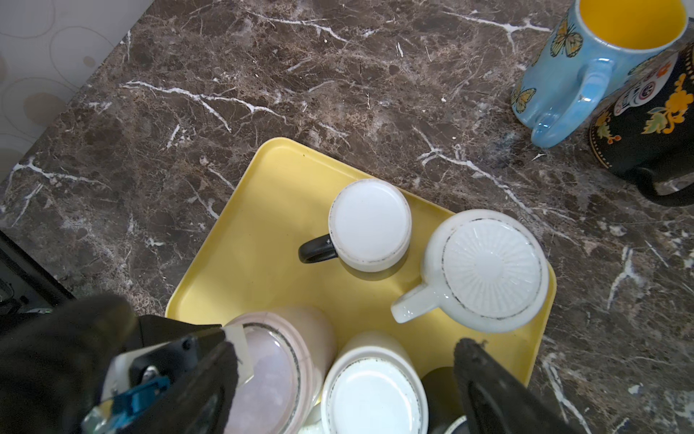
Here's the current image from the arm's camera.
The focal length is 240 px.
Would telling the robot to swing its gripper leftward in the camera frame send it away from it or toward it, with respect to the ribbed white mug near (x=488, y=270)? away from it
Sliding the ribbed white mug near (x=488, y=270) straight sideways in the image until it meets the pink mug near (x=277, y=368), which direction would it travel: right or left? left
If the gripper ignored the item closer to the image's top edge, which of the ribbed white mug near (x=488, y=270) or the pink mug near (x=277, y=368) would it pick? the pink mug
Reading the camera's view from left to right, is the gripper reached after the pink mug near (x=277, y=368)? yes
